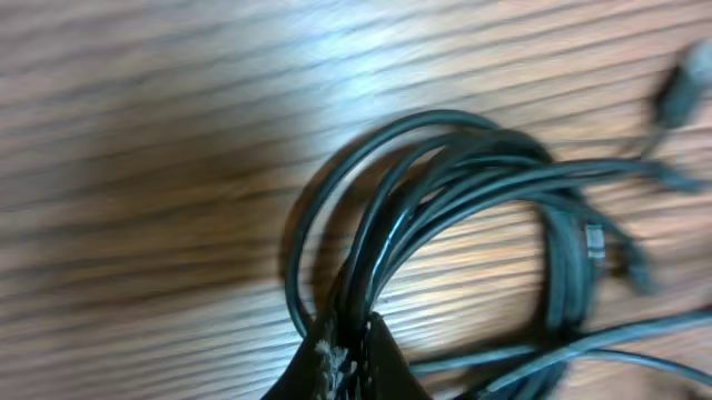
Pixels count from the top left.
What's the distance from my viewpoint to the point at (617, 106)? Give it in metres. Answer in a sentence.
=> From the lens, the point at (617, 106) is about 0.129 m away.
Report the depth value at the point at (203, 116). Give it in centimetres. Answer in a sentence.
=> The range from the camera to the point at (203, 116) is 9.8 cm.
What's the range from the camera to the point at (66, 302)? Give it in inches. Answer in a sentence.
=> The point at (66, 302) has a depth from the camera of 3.9 in.
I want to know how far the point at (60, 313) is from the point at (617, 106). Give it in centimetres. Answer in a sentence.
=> The actual distance between the point at (60, 313) and the point at (617, 106) is close to 19.0 cm.
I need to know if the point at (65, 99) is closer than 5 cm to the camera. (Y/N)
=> N
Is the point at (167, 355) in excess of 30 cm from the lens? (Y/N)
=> N
